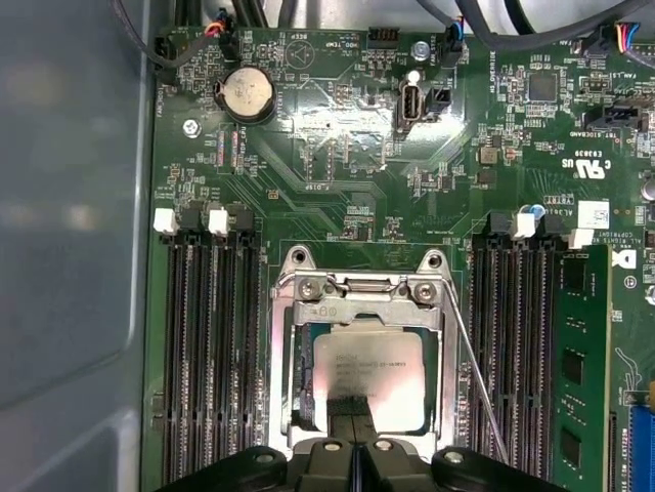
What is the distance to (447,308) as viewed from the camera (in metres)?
0.164

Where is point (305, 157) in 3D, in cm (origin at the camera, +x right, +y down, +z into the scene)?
(-0.8, -3.8, 16.9)

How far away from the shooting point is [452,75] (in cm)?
16.9

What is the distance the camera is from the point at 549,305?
0.162 meters

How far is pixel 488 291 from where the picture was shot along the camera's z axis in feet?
0.538

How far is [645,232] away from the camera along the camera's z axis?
0.167 meters

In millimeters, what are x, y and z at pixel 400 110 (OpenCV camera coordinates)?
(30, -55, 159)

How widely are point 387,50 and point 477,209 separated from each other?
0.076m

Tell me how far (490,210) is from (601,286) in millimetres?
49

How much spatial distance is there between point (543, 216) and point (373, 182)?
66 mm

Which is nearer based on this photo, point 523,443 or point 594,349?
point 594,349

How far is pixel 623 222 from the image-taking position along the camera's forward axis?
16.7 centimetres

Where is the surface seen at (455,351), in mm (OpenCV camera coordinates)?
(53, 41, 164)

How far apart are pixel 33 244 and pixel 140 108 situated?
0.080 meters

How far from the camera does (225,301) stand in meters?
0.166

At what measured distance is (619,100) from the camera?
0.552ft

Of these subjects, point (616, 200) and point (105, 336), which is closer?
point (105, 336)

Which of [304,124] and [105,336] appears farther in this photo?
[304,124]

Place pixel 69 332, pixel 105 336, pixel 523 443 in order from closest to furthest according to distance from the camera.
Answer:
pixel 69 332, pixel 105 336, pixel 523 443

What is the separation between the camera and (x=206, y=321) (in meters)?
0.166

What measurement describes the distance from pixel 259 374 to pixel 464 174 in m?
0.118

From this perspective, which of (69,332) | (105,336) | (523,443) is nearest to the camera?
(69,332)

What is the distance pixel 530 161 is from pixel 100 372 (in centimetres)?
18.4
